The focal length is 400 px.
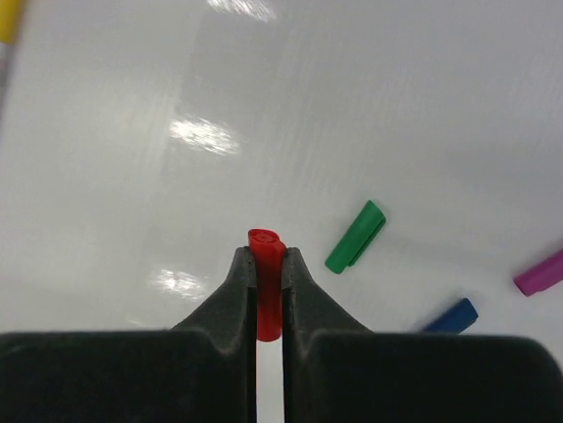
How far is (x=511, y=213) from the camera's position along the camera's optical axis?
20.5cm

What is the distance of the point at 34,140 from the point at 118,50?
7.4 centimetres

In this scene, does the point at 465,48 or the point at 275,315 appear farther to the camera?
the point at 465,48

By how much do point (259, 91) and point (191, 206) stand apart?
7.3 centimetres

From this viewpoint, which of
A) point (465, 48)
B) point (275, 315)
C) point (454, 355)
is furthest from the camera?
point (465, 48)

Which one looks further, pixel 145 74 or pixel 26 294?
pixel 26 294

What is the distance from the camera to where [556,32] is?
0.191 m

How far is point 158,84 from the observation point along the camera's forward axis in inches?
8.56

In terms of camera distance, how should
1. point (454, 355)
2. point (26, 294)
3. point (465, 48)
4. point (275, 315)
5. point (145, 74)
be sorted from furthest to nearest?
point (26, 294) > point (145, 74) > point (465, 48) > point (275, 315) > point (454, 355)

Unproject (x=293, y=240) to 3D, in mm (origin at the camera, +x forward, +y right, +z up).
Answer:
(220, 6, -16)

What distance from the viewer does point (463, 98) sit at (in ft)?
0.656

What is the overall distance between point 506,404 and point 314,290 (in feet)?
0.233

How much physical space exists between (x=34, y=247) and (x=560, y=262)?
0.292 metres

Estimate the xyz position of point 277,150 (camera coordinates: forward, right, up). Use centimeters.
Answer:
(21.4, -0.2, 3.2)

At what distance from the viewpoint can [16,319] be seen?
248 millimetres

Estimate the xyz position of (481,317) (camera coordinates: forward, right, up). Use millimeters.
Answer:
(213, 107, -56)

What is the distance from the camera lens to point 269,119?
0.698 ft

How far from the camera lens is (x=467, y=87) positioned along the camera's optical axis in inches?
7.83

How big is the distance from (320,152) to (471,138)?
76 mm

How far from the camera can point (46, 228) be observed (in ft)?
0.779

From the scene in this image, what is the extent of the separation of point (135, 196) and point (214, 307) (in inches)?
6.18

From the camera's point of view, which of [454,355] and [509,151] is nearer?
[454,355]

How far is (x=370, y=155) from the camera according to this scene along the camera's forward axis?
20.9cm
